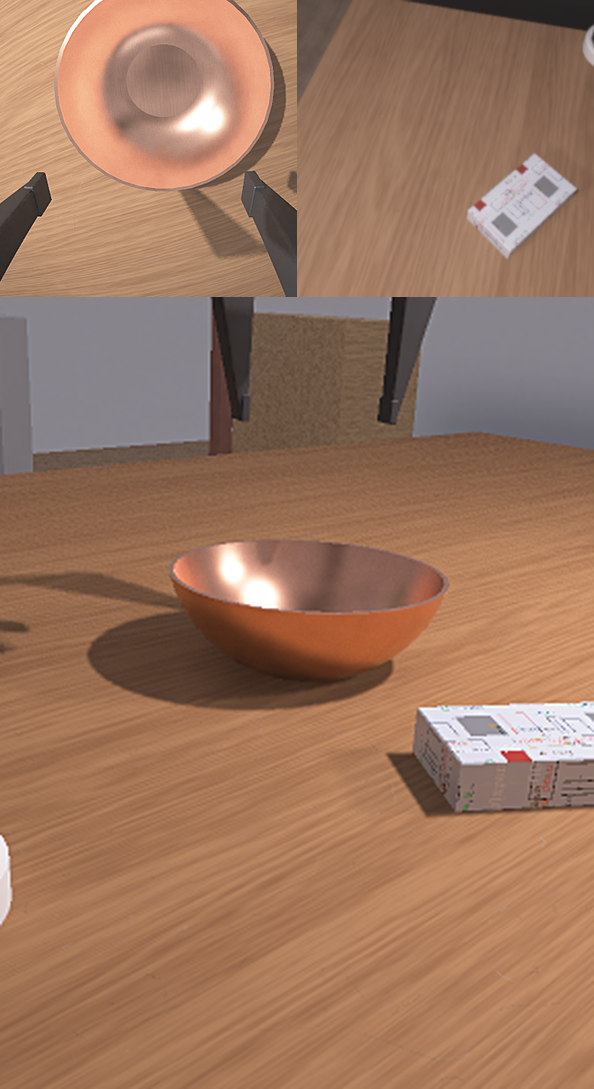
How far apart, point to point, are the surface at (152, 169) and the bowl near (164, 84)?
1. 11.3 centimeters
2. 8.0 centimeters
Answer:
2
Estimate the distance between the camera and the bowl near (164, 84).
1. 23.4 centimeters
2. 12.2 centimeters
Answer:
1
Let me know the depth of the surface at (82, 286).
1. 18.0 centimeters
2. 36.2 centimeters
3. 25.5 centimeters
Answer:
2
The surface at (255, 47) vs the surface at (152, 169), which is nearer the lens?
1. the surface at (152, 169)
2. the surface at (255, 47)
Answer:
2
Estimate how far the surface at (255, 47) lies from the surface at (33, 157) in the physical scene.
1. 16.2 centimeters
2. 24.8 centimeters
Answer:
2
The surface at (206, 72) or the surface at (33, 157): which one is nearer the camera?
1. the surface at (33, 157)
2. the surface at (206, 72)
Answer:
2
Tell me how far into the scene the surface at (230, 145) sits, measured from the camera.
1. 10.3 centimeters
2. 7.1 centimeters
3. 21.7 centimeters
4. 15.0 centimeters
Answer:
3
